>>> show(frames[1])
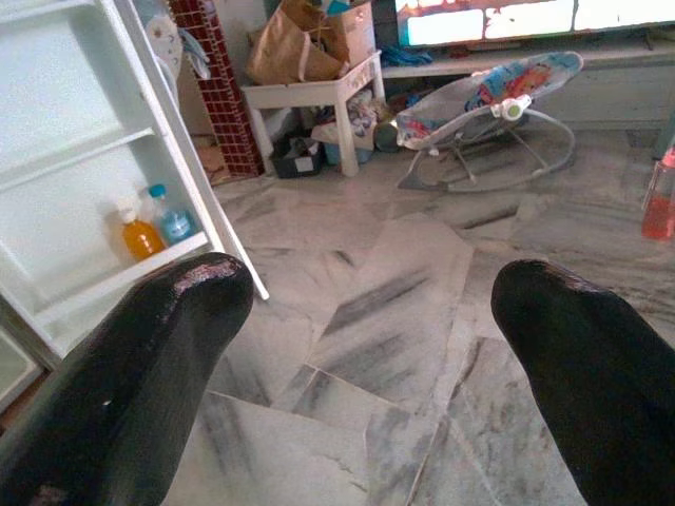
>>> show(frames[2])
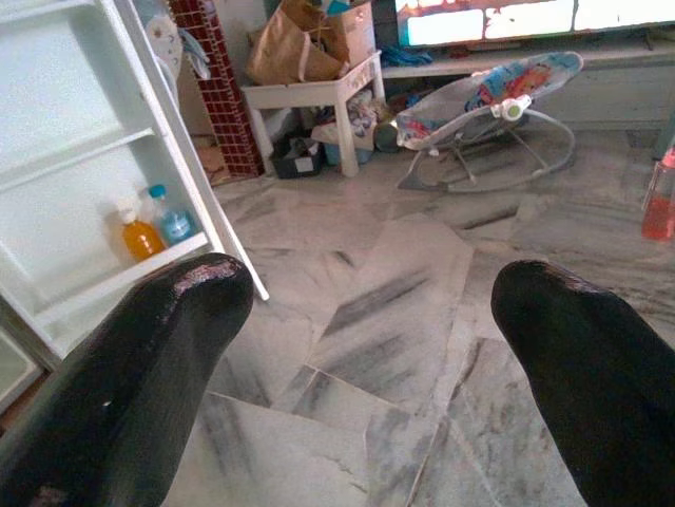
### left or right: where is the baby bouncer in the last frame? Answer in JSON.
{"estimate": "right"}

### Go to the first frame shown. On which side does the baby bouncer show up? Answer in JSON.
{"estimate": "right"}

